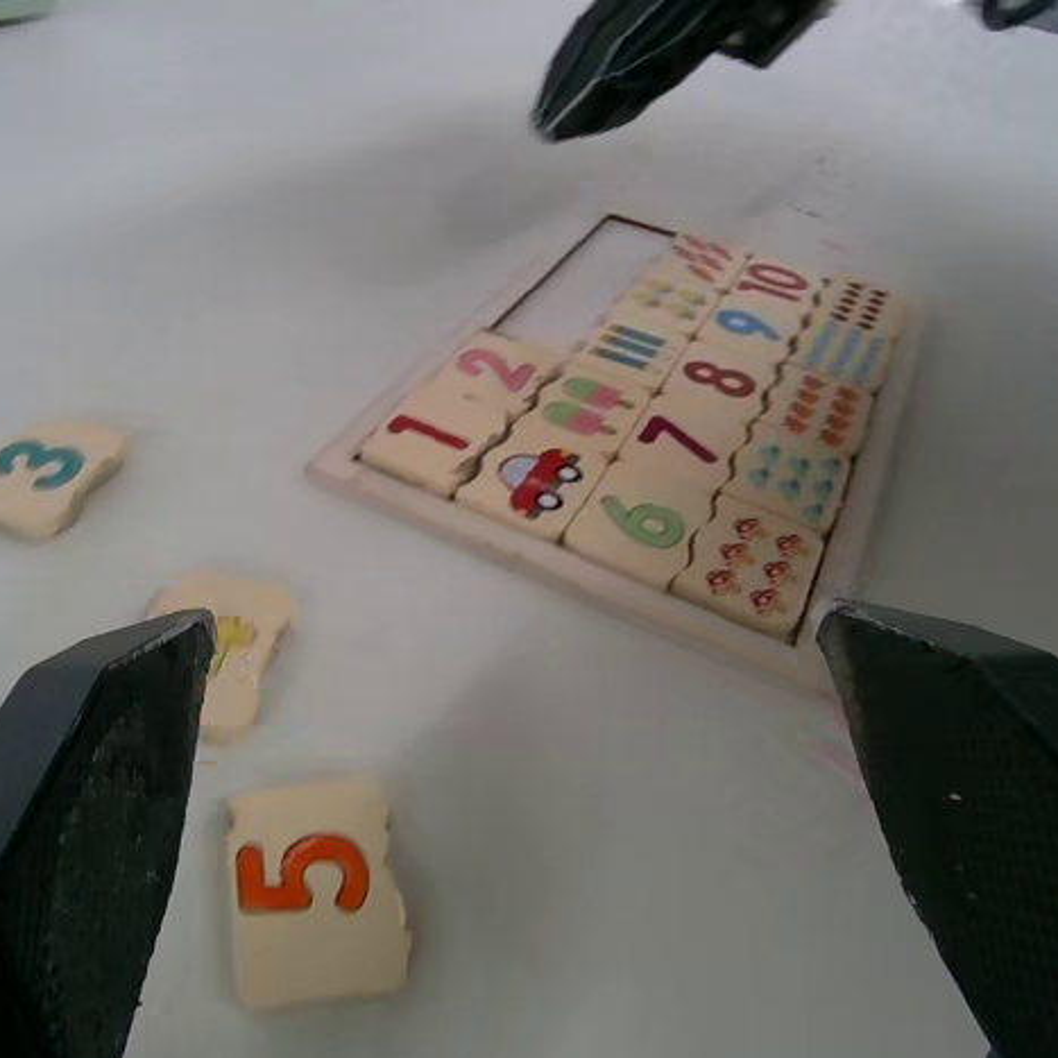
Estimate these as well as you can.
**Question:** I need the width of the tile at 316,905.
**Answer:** around 1.0 inches

